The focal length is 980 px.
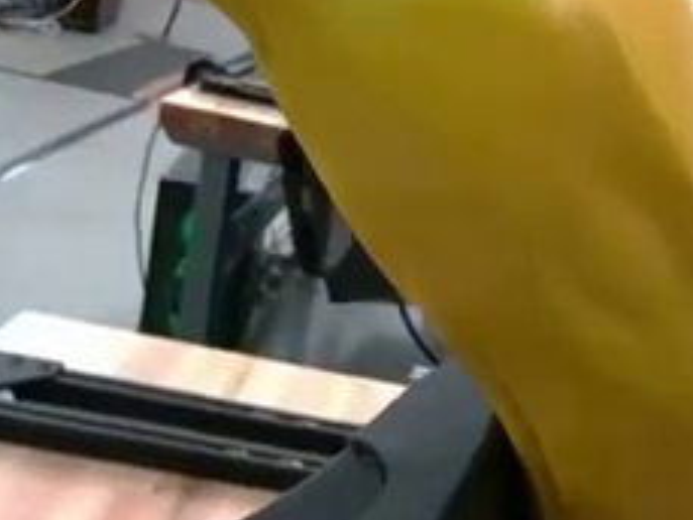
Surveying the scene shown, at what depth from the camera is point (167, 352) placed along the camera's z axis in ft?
2.749

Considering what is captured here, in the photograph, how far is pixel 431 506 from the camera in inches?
2.64

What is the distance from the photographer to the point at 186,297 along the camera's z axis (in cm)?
201.1

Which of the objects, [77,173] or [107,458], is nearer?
[107,458]

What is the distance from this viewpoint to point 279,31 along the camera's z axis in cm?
7.8

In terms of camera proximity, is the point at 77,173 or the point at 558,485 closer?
the point at 558,485

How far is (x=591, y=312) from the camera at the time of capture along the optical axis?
2.88 inches

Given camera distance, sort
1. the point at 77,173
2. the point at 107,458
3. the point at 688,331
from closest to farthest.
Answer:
the point at 688,331
the point at 107,458
the point at 77,173

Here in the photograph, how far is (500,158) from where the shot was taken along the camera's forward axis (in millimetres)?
72

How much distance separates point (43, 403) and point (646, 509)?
2.342ft

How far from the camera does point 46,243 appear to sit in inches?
128.62

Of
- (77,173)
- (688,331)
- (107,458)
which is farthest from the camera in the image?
(77,173)

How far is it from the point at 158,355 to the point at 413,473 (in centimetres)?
78.1

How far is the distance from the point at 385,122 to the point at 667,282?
24 mm

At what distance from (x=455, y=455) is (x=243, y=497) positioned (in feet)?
2.087

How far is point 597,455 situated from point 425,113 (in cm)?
3.0

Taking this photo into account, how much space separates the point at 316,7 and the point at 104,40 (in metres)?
5.884

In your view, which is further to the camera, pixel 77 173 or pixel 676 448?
pixel 77 173

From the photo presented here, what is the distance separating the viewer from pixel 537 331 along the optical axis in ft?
0.246

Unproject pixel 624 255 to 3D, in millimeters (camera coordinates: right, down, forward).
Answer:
(21, 0, 72)

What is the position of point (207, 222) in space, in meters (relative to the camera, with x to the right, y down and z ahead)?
(-0.238, -0.071, 1.897)

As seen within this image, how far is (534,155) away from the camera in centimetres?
7.1

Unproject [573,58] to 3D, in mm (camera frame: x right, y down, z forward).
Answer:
(16, -15, 69)
